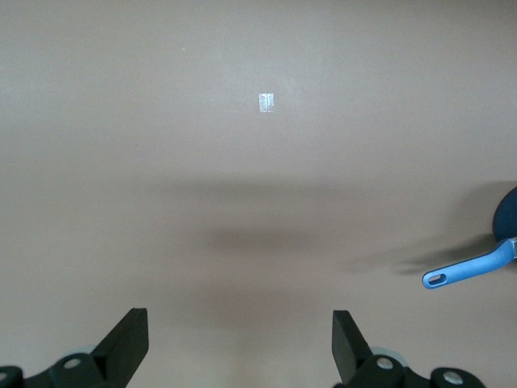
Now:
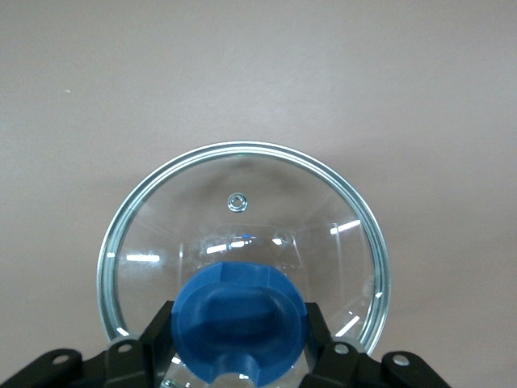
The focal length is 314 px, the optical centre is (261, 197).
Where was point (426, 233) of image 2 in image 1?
[362, 158]
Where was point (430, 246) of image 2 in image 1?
[363, 167]
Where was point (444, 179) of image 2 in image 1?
[376, 129]
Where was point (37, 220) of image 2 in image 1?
[151, 114]
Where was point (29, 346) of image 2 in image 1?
[130, 187]
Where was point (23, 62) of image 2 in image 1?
[163, 26]
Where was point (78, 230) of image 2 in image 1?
[172, 124]
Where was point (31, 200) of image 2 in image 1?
[150, 102]
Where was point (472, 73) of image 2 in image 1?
[398, 74]
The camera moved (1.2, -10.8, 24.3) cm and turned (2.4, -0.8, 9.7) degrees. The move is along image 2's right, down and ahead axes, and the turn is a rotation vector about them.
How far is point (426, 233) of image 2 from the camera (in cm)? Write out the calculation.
Same point in image 1: (362, 158)
Lens distortion: small
Corrected for the turn = (362, 158) rotated by (-2.4, 0.8, -9.7) degrees = (359, 154)
Parallax in y = 154 - 233 = -79 px
Pixels from centre = 154 - 197 = -43 px
Depth = (focal length × move down - pixels from centre × move ahead) / parallax = (314 × (-10.8) - (-43) × 24.3) / (-79) = (-3391.2 - (-1044.9)) / (-79) = -2346.3 / (-79) = 29.7 cm
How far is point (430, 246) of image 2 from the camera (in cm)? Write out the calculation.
Same point in image 1: (363, 167)
Lens distortion: small
Corrected for the turn = (363, 167) rotated by (-2.4, 0.8, -9.7) degrees = (362, 163)
Parallax in y = 163 - 246 = -83 px
Pixels from centre = 163 - 197 = -34 px
Depth = (focal length × move down - pixels from centre × move ahead) / parallax = (314 × (-10.8) - (-34) × 24.3) / (-83) = (-3391.2 - (-826.2)) / (-83) = -2565 / (-83) = 30.9 cm
